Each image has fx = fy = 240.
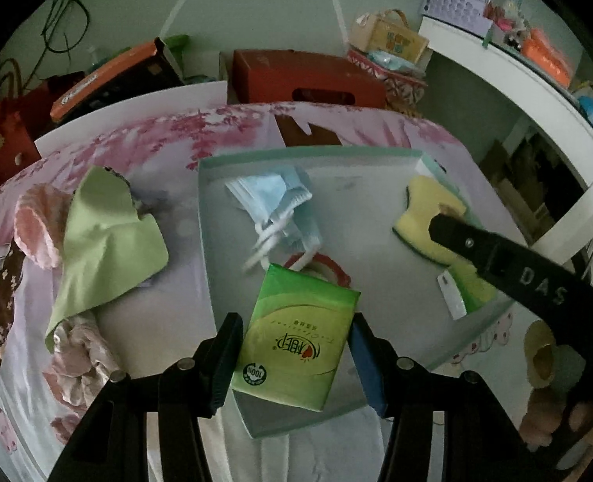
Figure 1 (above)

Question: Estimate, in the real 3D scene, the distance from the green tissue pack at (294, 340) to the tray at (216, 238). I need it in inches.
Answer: 4.8

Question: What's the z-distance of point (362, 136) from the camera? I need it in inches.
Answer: 12.9

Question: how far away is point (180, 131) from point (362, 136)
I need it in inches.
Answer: 10.2

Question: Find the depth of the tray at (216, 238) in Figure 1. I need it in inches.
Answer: 7.6

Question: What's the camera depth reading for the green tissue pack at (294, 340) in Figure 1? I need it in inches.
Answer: 3.9

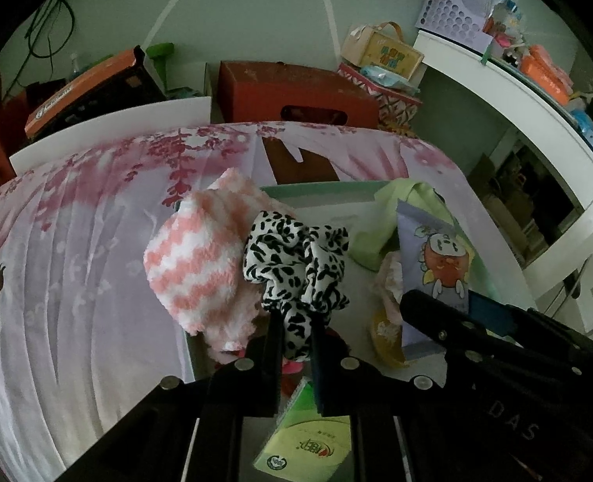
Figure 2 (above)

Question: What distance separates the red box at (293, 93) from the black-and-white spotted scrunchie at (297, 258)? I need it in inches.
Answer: 15.3

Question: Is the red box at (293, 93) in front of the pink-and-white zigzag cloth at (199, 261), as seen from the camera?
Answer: No.

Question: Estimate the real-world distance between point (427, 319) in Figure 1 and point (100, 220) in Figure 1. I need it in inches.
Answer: 11.0

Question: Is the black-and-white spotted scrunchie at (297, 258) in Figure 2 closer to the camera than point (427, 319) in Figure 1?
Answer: Yes.

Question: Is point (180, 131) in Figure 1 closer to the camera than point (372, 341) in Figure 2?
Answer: No.

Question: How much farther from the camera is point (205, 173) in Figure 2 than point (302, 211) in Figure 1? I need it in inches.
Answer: 1.8

